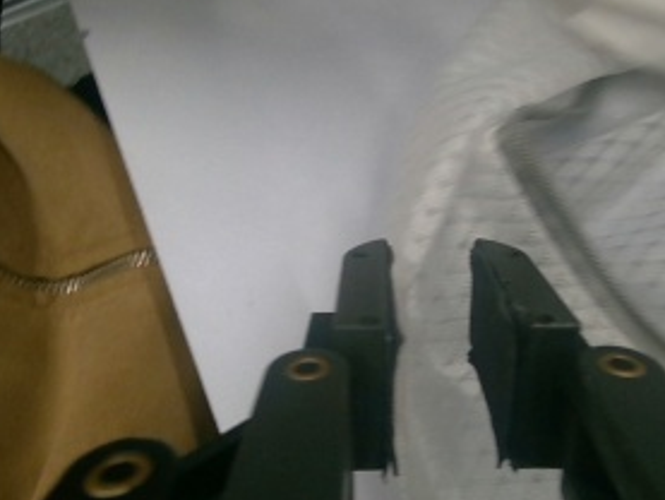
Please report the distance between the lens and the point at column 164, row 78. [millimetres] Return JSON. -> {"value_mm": 192}
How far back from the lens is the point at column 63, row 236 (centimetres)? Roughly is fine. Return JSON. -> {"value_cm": 23}
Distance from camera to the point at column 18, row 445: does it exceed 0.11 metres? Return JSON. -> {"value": true}
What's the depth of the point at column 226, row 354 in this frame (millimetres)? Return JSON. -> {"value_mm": 153}
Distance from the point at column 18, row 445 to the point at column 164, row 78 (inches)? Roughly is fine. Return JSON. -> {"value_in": 5}
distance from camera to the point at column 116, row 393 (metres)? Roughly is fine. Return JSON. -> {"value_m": 0.18}
